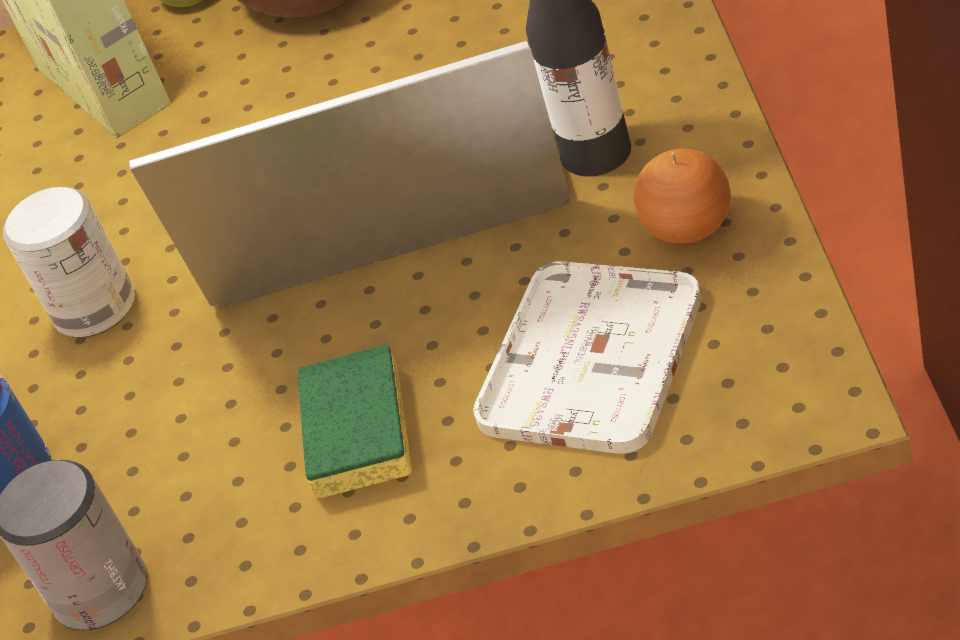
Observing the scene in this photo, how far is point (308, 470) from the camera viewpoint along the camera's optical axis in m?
1.366

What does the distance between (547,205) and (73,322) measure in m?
0.403

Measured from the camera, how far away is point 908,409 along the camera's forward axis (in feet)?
8.169

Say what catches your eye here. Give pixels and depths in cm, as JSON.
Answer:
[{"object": "sponge", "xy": [353, 422], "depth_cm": 138.8}]

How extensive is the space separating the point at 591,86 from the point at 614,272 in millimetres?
153

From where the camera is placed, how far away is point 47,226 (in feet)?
4.932

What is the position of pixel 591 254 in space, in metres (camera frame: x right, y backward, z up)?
(0.089, -1.493, 0.052)

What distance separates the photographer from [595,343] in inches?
55.90

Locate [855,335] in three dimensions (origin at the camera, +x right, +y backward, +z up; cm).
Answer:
(27.3, -136.8, -1.1)

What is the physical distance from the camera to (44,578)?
1.300 meters

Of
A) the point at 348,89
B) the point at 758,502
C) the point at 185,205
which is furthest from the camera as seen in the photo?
the point at 348,89

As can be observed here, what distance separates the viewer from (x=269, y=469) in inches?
55.67

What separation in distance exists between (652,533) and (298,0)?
2.253 ft

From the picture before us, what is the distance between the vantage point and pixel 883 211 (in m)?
2.755

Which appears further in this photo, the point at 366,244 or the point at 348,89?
the point at 348,89

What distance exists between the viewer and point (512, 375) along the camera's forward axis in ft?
4.650

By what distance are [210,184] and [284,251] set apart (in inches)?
4.27

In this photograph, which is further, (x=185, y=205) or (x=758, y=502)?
(x=185, y=205)
